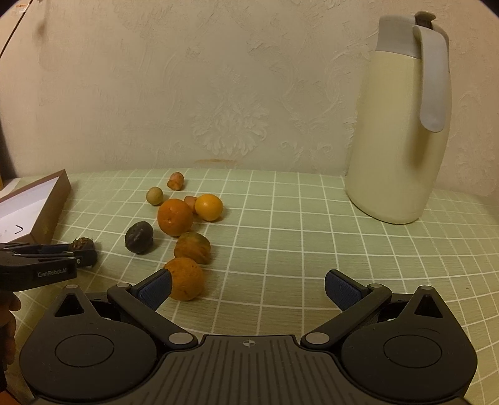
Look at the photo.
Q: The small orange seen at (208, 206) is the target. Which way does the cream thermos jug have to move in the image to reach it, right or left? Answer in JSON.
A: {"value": "left"}
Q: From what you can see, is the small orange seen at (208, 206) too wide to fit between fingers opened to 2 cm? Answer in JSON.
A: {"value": true}
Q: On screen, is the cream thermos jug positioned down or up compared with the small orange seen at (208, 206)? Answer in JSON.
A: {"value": "up"}
